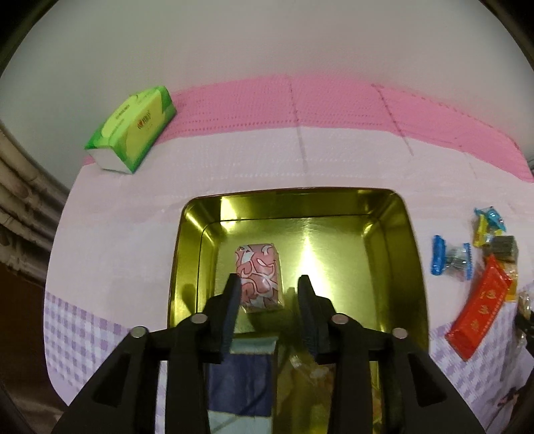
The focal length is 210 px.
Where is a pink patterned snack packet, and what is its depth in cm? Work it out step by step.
Position in the image: (259, 267)
Endpoints: (255, 244), (261, 310)
Apparent size = sqrt((261 - 255)**2 + (310 - 244)**2) = 66 px
Physical size ~ 5.1 cm
Depth = focal length * physical size / apparent size = 210 * 5.1 / 66 = 16.2 cm
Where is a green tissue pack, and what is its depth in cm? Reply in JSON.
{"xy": [131, 132], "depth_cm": 21.0}
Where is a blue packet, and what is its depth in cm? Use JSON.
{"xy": [240, 380], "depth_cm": 12.2}
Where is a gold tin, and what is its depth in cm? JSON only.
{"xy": [411, 267], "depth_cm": 12.4}
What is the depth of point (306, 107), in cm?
25.7
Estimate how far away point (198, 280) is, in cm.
16.4
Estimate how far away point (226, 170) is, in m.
0.220
